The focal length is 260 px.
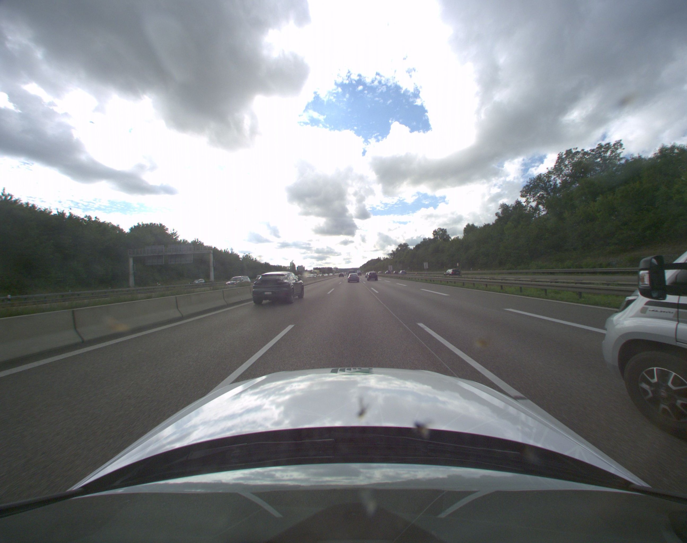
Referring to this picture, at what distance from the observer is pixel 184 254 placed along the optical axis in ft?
176

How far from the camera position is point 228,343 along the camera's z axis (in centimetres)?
569

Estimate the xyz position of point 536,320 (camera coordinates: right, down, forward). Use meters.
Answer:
(5.32, 1.40, 7.27)

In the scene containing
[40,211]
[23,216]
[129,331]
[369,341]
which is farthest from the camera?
[40,211]

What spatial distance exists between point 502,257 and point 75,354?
175ft

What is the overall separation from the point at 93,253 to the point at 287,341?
2838 inches

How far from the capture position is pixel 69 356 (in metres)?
5.08

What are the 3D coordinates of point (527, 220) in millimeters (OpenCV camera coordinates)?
(35596, -9775, 51083)

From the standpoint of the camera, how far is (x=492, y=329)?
6304 mm

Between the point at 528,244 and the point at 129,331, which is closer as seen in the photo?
the point at 129,331

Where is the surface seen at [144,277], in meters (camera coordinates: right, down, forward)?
(-47.33, 1.73, 59.79)

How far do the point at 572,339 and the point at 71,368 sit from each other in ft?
30.7

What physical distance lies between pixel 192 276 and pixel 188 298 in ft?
262

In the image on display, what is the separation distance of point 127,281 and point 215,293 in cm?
5899

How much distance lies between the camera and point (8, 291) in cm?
3626

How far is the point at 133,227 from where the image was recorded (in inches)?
2750

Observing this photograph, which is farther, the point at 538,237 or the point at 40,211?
the point at 40,211

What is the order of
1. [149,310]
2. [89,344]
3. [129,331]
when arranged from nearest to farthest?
[89,344], [129,331], [149,310]

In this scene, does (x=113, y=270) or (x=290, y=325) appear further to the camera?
(x=113, y=270)

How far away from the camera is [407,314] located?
8950mm

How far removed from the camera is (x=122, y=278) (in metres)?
53.2

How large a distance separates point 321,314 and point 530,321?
6.44m

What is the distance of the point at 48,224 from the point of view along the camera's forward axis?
4427 cm
